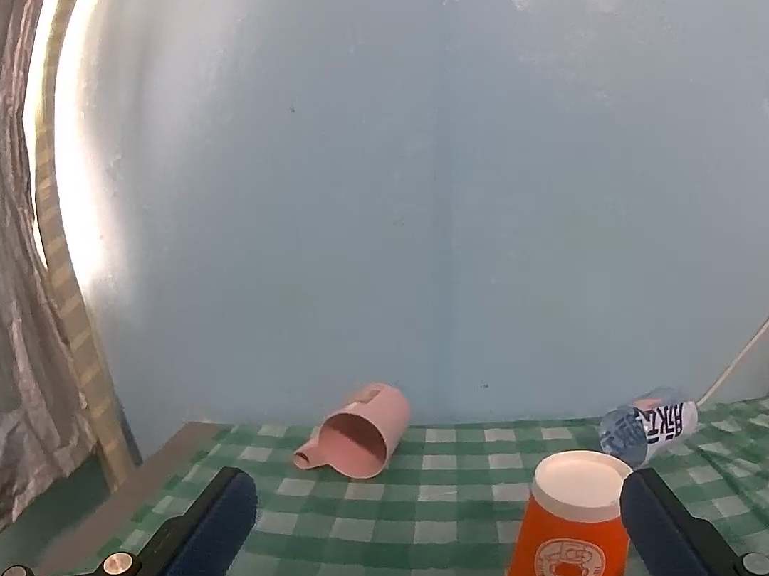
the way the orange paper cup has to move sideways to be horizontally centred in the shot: left.
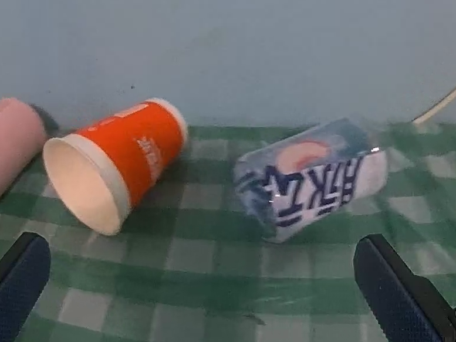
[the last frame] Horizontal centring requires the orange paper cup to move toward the right.
